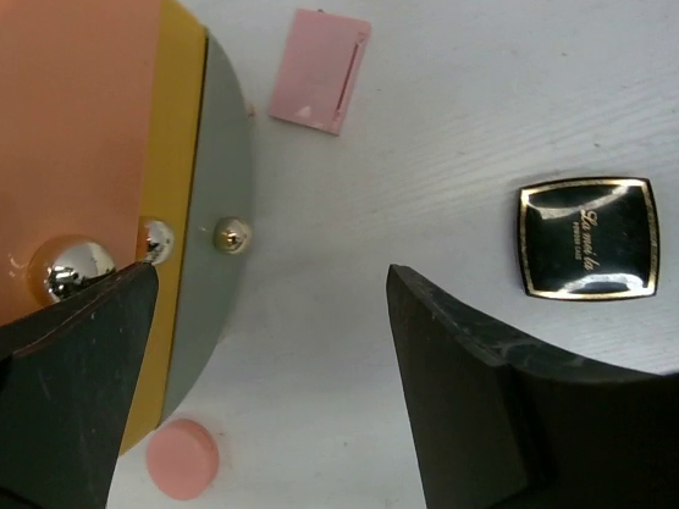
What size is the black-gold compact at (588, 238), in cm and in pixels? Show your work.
Physical size ~ 6.5 cm
Edge pixels: (588, 178), (588, 299)
Apparent size = 299 - 178 = 121 px
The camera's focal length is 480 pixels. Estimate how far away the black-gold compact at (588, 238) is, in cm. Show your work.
Distance from the camera = focal length * physical size / apparent size = 480 * 6.5 / 121 = 25.8 cm
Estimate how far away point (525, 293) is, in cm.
28.3
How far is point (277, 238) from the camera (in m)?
0.338
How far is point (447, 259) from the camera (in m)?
0.298
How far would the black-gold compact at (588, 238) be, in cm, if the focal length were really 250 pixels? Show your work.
Distance from the camera = focal length * physical size / apparent size = 250 * 6.5 / 121 = 13.4 cm
